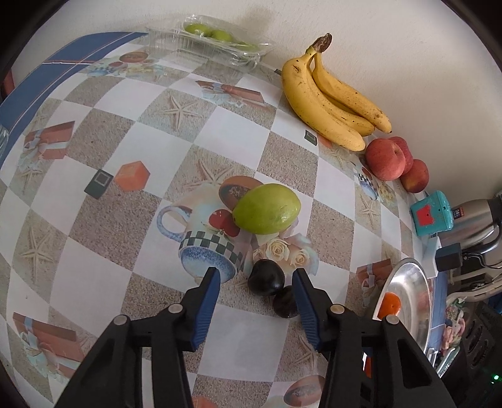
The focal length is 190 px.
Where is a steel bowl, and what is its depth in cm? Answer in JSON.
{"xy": [407, 281], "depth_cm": 22.8}
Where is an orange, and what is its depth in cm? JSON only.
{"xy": [391, 303], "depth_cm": 17.2}
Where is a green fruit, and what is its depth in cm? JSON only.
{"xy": [267, 208], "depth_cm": 13.7}
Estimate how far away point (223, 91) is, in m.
0.203
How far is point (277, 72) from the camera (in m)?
0.279
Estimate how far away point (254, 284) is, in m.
0.135
